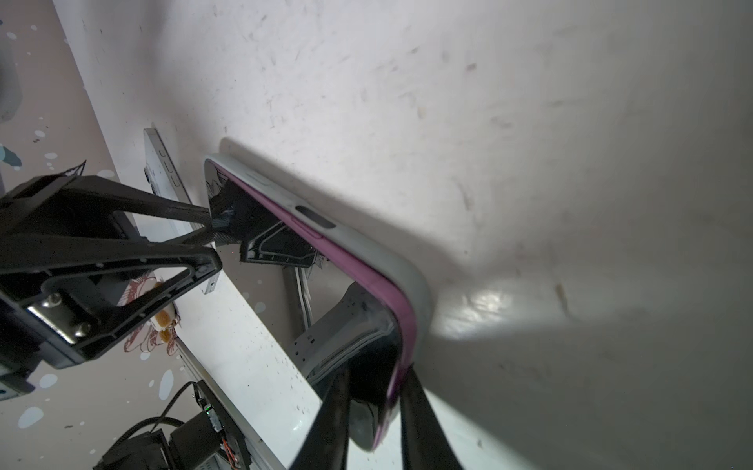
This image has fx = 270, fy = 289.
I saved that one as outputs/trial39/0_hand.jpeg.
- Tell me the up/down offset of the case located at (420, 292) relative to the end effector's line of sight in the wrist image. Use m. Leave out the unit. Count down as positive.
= -0.036
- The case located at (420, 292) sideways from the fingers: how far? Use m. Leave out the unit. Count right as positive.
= 0.015
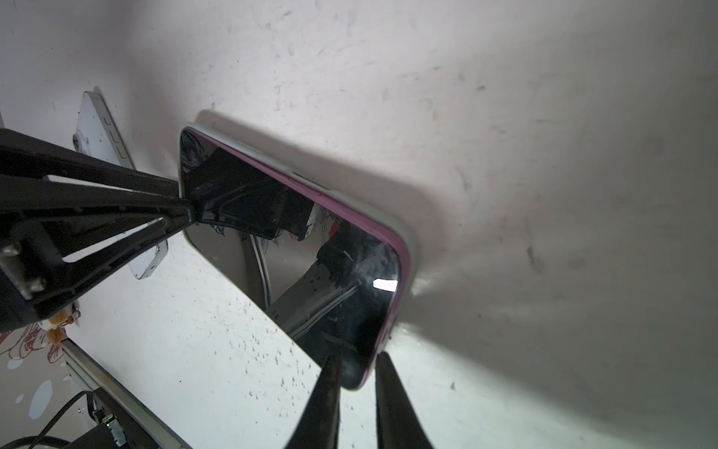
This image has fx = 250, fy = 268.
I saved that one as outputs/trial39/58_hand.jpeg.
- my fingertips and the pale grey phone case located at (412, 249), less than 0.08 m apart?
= yes
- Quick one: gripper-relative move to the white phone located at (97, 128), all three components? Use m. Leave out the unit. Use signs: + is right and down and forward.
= (-0.211, -0.058, 0.157)
